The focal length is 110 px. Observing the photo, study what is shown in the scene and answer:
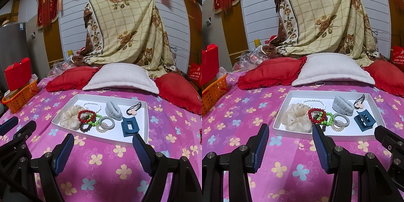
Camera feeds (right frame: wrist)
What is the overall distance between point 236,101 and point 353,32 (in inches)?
42.82

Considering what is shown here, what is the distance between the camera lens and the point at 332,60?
551 mm

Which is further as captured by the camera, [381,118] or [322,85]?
[322,85]

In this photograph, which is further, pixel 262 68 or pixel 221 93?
pixel 262 68

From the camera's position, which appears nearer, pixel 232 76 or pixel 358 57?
pixel 232 76

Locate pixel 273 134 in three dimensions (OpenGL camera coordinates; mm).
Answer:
(-86, -100, -320)

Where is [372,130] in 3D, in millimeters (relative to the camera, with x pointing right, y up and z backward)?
(221, -92, -301)

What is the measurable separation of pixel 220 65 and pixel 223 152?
1.590m

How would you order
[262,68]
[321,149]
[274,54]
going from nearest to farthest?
[321,149] < [262,68] < [274,54]

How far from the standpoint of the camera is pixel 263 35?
3.526 feet

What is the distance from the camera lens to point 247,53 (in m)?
0.887

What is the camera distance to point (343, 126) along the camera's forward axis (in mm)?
321

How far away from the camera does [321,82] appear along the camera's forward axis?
22.49 inches

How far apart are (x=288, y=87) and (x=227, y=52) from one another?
1267mm

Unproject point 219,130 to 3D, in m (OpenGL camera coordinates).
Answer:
(-0.308, -0.112, -0.326)

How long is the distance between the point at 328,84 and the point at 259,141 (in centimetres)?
51.6

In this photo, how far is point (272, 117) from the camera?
0.362 m

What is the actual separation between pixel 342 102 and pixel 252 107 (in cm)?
35.0

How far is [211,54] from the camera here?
0.366 metres

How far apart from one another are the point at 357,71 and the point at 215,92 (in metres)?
0.730

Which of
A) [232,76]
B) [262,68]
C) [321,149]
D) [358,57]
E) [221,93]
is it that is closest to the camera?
[321,149]

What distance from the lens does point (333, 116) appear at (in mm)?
352

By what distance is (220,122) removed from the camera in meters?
0.359
